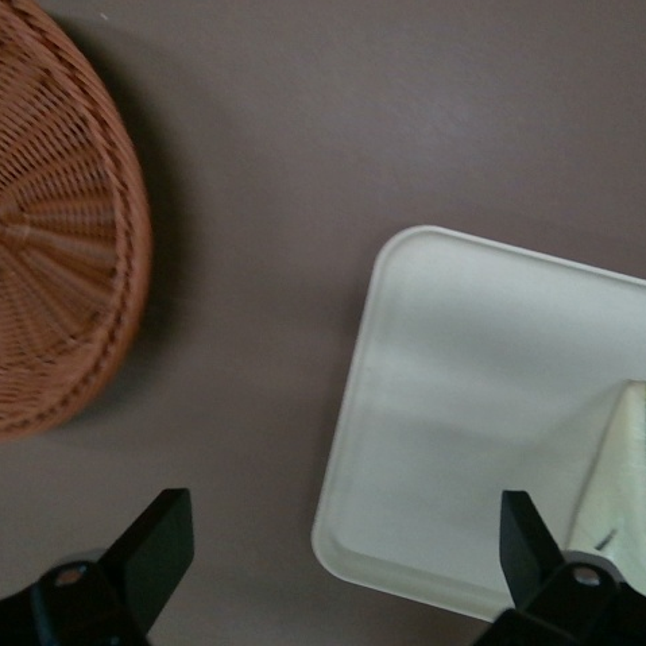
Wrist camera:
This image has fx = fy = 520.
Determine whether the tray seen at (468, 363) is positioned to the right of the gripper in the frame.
Yes.
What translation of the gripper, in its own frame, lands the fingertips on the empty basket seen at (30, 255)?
Left: 23.1 cm, up: 7.0 cm, forward: 20.6 cm.
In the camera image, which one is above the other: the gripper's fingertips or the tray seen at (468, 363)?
The tray seen at (468, 363).
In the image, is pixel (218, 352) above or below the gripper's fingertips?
Above.
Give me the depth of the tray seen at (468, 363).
34.9 cm.
